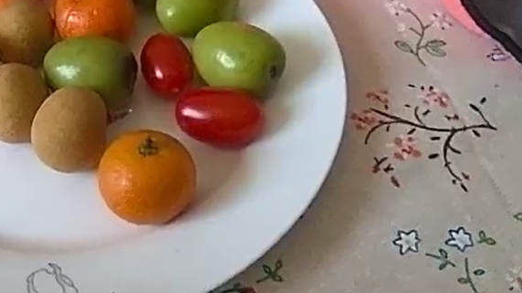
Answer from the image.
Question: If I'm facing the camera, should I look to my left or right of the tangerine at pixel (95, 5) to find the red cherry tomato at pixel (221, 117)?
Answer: left

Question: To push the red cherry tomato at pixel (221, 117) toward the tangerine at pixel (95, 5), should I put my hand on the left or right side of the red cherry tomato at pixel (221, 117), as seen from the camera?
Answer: right

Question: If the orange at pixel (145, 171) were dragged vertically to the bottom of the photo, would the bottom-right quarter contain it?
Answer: no

